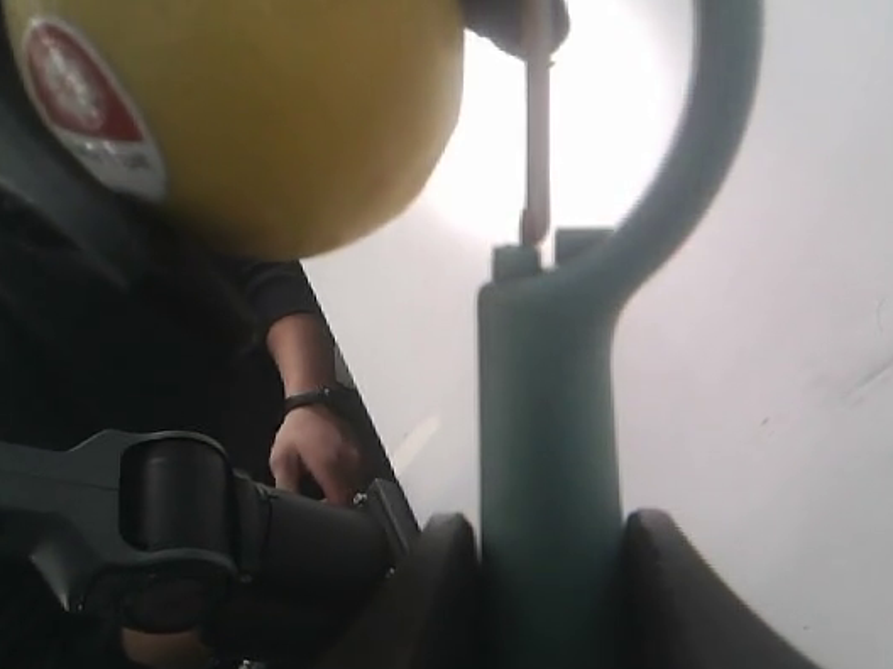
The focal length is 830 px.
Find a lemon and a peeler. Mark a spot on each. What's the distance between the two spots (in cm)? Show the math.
Lemon: pixel (247, 112), depth ≈ 9.4 cm
Peeler: pixel (550, 484), depth ≈ 10.2 cm
Offset across the image ≈ 5.5 cm
Depth offset = 10.2 - 9.4 = 0.8 cm
Straight-line distance = √(offset across the image² + depth offset²) = √(5.5² + 0.8²) = 5.6 cm
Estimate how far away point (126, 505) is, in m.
0.399
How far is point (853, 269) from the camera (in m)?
0.362
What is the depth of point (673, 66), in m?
0.492
